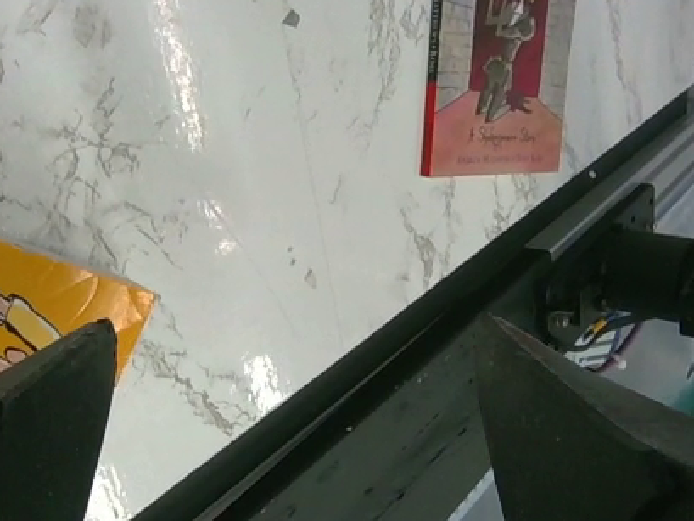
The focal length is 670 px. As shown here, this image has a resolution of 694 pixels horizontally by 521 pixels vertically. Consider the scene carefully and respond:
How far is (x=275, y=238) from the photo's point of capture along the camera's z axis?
271 mm

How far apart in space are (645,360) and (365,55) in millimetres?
496

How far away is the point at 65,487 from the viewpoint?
0.11 metres

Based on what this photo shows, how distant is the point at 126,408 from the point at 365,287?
13.2 cm

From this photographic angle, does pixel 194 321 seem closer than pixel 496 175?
Yes

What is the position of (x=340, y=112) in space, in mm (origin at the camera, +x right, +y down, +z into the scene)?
(-3, -64, 288)

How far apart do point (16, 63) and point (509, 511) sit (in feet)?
0.56

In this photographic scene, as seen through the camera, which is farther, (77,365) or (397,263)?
(397,263)

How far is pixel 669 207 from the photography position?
645mm

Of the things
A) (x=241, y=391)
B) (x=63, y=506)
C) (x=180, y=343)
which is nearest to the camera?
(x=63, y=506)

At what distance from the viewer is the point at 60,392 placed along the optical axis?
111 millimetres

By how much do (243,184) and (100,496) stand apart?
12.4 centimetres

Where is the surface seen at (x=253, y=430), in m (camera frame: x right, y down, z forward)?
(-0.041, 0.073, 0.287)

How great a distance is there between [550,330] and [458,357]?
0.10m

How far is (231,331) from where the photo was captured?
0.26 metres

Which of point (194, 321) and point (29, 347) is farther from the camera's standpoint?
point (194, 321)

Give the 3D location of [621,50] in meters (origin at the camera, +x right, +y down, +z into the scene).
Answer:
(0.204, -0.157, 0.505)

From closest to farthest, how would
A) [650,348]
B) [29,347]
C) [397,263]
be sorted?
[29,347]
[397,263]
[650,348]

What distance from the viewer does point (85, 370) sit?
0.12 m

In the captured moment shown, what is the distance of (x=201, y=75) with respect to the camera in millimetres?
230

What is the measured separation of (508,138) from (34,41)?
26.8 centimetres

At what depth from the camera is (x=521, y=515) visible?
0.12 metres

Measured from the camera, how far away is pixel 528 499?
0.377 feet
